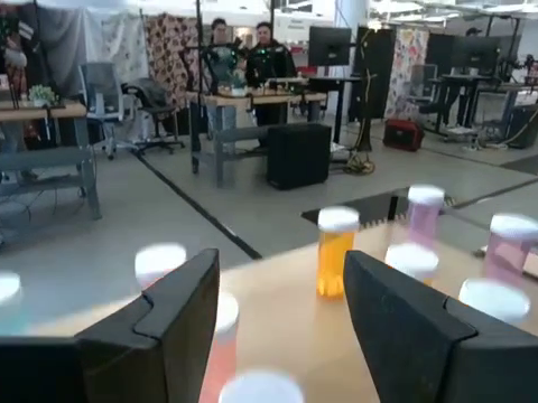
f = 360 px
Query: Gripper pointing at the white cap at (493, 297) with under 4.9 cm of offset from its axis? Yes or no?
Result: no
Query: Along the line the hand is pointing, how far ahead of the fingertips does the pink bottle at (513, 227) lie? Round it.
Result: 12 cm
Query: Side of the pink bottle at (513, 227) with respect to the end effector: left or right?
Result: right
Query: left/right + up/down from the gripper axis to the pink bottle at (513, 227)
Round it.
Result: right 16 cm, down 4 cm
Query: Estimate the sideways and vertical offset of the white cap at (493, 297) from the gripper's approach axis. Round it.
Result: right 10 cm, down 4 cm
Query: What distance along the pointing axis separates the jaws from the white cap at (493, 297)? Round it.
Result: 4 cm
